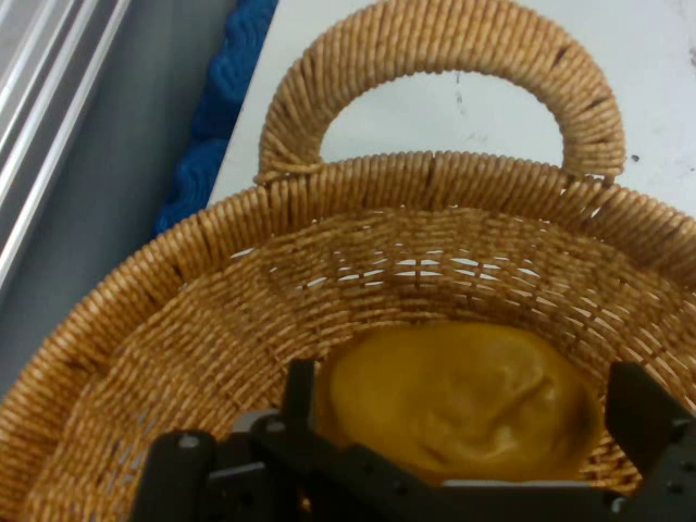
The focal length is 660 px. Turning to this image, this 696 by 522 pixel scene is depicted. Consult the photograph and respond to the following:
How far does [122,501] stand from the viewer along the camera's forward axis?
229mm

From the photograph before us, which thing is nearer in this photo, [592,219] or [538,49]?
[538,49]

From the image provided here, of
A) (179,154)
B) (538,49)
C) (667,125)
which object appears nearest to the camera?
(538,49)

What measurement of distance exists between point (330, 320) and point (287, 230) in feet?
0.167

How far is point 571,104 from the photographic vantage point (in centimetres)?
18.1

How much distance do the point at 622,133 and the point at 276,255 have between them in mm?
116

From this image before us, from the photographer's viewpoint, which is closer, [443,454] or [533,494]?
[533,494]

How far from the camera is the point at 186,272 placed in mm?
210

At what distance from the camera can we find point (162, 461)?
11.8 cm

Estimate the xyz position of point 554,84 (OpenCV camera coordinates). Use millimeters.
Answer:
(55, -47, 176)

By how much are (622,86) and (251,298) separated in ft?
0.696

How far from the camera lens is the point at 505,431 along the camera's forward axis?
0.194m

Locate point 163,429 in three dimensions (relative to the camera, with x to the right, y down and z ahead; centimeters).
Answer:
(-6.6, 6.0, 23.6)

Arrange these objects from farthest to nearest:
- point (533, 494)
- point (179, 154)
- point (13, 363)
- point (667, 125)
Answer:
1. point (179, 154)
2. point (13, 363)
3. point (667, 125)
4. point (533, 494)

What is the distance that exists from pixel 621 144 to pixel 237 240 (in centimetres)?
12.0

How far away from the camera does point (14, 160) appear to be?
15.78 inches

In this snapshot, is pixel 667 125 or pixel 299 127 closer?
pixel 299 127

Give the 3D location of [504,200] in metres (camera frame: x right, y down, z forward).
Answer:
(0.050, -0.019, 0.213)

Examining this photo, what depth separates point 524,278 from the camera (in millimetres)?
242

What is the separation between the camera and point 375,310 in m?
0.259

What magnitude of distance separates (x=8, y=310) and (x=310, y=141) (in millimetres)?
348

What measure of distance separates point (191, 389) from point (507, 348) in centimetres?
11.4

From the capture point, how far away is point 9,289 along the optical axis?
451 mm
